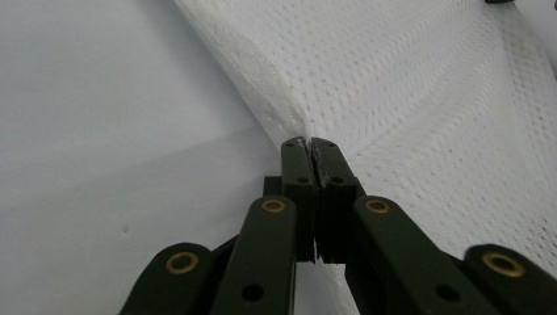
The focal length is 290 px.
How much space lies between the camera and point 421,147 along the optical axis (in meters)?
0.163

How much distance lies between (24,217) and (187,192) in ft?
0.153

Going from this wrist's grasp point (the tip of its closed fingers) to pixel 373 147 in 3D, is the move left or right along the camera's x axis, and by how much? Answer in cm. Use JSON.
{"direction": "right", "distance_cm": 3.9}

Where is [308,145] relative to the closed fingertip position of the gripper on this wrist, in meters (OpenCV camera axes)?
(0.002, -0.012, -0.002)

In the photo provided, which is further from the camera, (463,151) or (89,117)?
(463,151)

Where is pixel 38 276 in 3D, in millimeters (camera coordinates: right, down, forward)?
(-68, 34, 80)

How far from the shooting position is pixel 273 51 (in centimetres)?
14.2

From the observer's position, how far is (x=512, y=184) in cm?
19.3

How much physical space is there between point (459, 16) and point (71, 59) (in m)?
0.279

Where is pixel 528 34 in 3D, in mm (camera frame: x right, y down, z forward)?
(250, -123, 284)

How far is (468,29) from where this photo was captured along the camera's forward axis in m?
0.240

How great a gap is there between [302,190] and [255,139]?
46mm

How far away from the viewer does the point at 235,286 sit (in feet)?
0.164

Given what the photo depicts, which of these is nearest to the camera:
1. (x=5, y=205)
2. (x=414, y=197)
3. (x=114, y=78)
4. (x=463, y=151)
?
(x=5, y=205)

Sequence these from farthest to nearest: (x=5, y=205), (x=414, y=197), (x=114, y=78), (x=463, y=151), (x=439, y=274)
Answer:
1. (x=463, y=151)
2. (x=414, y=197)
3. (x=114, y=78)
4. (x=5, y=205)
5. (x=439, y=274)

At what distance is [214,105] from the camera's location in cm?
12.1

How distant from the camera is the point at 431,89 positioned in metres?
0.191

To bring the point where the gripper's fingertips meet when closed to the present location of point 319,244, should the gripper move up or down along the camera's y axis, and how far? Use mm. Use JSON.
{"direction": "down", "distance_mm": 19}

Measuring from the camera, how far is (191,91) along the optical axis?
0.388 ft

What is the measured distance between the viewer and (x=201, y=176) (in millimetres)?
109

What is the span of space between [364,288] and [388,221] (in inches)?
0.71

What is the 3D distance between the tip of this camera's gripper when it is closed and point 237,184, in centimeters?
2.6

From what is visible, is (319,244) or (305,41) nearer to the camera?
(319,244)

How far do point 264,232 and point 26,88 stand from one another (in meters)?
0.095

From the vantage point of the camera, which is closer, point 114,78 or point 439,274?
point 439,274

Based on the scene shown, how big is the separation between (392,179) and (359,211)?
79 millimetres

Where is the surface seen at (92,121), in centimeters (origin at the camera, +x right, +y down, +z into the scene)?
(-6.5, -1.3, 9.9)
